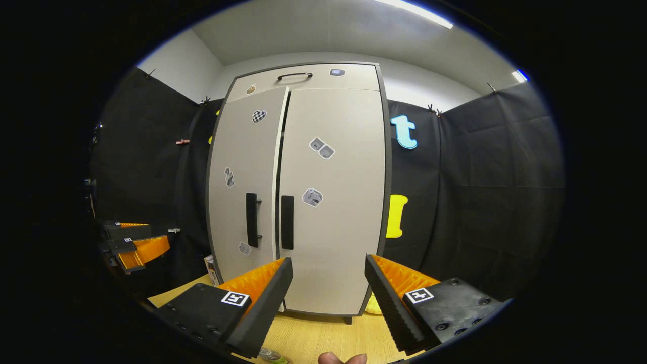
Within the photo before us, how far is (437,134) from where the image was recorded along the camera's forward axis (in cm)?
94.9

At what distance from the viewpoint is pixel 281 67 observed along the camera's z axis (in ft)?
1.339

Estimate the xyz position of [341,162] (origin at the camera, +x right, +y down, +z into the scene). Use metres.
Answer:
(0.039, -0.060, 0.362)

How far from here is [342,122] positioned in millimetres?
367

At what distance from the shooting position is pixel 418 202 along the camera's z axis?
93.8cm

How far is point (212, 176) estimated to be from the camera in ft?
1.296

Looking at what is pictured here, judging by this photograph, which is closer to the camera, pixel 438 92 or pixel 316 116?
pixel 316 116

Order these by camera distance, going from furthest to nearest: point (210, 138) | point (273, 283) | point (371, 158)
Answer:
point (210, 138) > point (371, 158) > point (273, 283)

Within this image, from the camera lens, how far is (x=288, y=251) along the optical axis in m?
0.366

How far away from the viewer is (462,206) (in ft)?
2.332

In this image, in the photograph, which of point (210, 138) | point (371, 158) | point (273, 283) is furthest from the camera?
point (210, 138)

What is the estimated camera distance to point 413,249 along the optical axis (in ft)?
3.065

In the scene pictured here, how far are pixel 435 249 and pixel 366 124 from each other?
42.30 inches

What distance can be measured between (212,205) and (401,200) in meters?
0.978

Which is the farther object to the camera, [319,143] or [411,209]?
[411,209]

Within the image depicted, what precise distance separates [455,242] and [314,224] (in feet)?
3.149

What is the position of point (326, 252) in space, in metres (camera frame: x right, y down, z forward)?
(0.004, 0.182, 0.359)

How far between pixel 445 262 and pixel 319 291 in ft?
3.043

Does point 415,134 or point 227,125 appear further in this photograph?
point 415,134

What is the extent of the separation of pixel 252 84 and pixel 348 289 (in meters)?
0.790

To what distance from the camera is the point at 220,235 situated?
1.273 feet

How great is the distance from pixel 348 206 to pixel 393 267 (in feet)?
0.832

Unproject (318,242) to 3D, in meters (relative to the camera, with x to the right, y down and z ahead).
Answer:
(-0.015, 0.151, 0.361)
